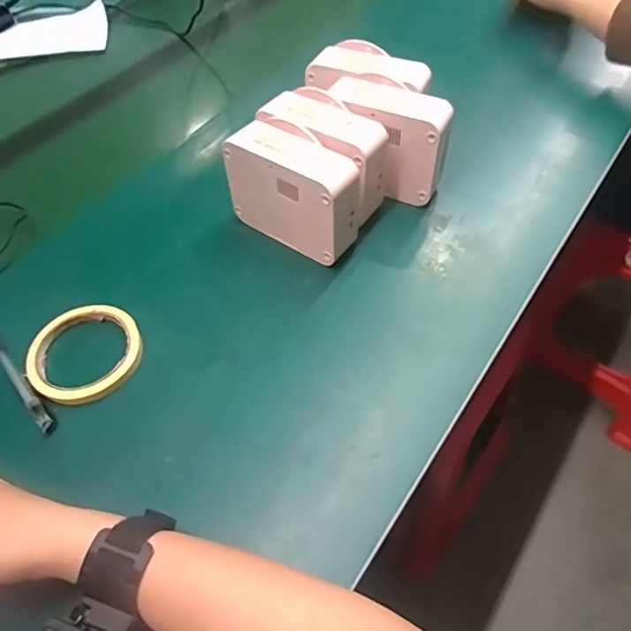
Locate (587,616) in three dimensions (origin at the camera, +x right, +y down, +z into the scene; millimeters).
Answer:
(519, 575, 970)

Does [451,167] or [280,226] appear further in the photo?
[451,167]

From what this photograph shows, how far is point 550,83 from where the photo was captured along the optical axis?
829 mm

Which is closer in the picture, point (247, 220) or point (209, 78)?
point (247, 220)

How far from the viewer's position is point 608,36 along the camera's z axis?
0.613 m

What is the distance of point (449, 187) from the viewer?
99.3cm

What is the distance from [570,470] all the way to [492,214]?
22.39 inches

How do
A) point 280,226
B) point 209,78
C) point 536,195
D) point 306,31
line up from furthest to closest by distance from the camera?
point 306,31
point 536,195
point 209,78
point 280,226

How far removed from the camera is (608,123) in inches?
31.24

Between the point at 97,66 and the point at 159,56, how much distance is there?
10.6 cm

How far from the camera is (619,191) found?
83.4cm

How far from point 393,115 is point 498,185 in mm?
540

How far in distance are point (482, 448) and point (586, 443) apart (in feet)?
1.005

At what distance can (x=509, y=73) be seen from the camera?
0.865 m

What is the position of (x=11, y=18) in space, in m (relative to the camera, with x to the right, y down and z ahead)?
(-0.518, -0.506, 0.864)

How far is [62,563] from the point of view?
27.8 cm

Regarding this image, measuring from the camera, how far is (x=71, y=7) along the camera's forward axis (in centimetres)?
93.3

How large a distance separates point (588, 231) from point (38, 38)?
1.003m

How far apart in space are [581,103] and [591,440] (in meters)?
0.691

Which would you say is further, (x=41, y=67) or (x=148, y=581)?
(x=41, y=67)

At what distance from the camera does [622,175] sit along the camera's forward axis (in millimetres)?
824

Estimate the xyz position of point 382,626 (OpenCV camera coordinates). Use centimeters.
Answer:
(3.4, 15.7, 25.7)

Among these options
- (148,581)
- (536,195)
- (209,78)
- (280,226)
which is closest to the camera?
(148,581)
